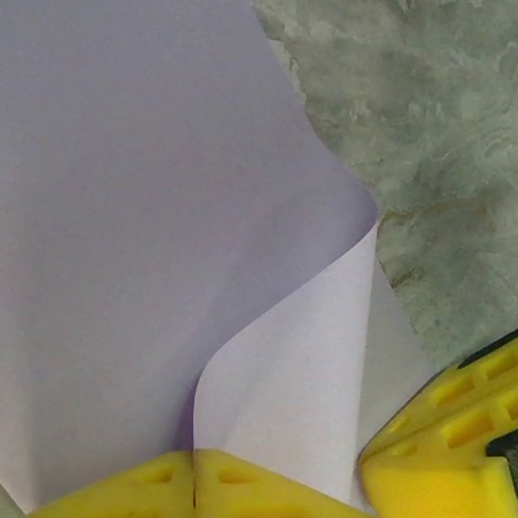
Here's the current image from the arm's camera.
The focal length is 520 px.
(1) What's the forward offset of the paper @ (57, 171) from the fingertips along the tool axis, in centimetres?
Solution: It's 2.2 centimetres.
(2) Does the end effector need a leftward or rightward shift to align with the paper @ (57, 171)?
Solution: From what I can see, left.
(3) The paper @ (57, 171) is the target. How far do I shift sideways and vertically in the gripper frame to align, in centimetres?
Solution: It's 2.4 centimetres left and 5.0 centimetres up in the gripper's frame.
